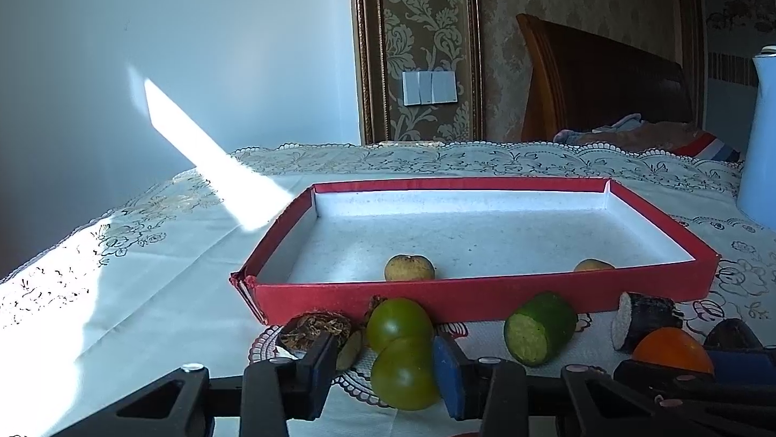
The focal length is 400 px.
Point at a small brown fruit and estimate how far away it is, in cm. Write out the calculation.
Position in the image: (402, 267)
Edges: (385, 268), (433, 267)
Size in the image = sqrt((433 - 385)^2 + (268 - 267)^2) = 48 px
Physical size: about 3.0 cm
Depth = focal length * physical size / size in the image = 400 * 3.0 / 48 = 25.0 cm
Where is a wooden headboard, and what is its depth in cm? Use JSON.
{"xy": [590, 80], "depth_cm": 128.0}
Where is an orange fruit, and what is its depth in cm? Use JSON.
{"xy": [670, 347], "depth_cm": 13.4}
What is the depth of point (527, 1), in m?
1.155
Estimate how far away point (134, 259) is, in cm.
33.3
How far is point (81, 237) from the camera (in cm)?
40.1
